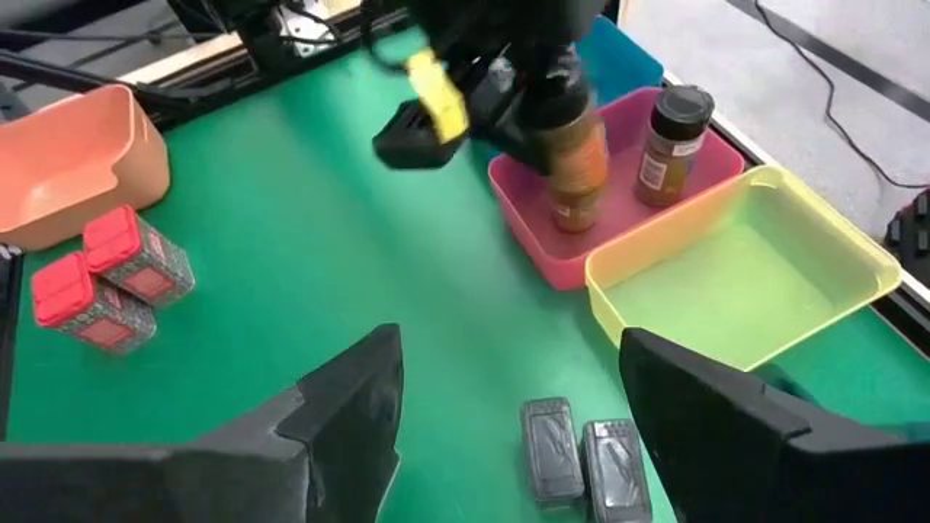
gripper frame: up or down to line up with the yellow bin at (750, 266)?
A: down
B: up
A
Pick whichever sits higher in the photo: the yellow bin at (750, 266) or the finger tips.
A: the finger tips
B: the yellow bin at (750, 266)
B
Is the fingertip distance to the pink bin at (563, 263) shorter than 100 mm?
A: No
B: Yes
A
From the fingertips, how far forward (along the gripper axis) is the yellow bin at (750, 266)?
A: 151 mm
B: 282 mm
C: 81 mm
B
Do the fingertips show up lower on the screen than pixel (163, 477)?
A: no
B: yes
A
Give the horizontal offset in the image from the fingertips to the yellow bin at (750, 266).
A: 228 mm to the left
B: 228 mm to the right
B
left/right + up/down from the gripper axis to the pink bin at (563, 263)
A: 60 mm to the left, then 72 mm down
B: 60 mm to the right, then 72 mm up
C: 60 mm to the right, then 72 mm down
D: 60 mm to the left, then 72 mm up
C
